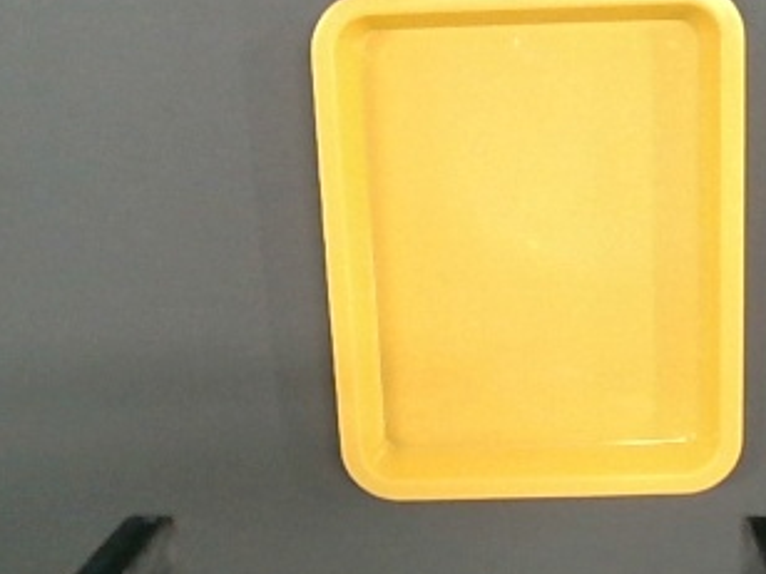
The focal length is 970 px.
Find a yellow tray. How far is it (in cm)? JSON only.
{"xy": [535, 234], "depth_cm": 63.6}
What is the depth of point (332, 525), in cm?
68.0
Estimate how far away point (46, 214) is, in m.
0.646
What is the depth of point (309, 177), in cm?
63.5
